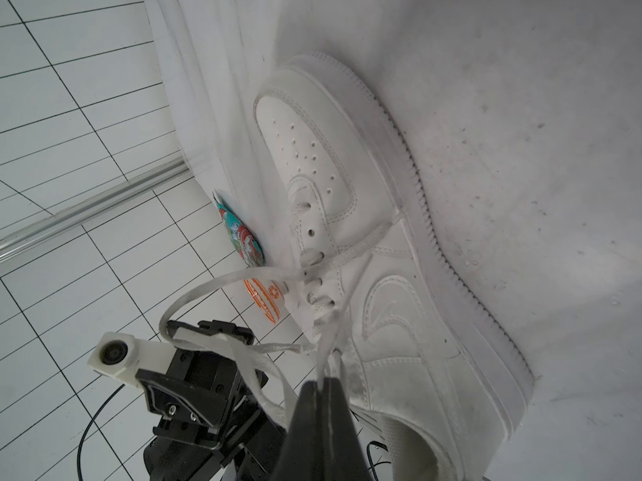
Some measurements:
Along the camera's viewing axis, the spot at (361, 18) is 14.0 cm out.
From the camera's viewpoint, the farther of the spot at (60, 45) and the spot at (400, 290) is the spot at (60, 45).
Looking at the spot at (305, 203) and the spot at (159, 282), the one further back is the spot at (159, 282).
The direct distance between the spot at (336, 463) and the spot at (462, 357) works out to 13.0 cm.
Looking at the spot at (336, 463) and the spot at (462, 357), the camera sits closer to the spot at (336, 463).
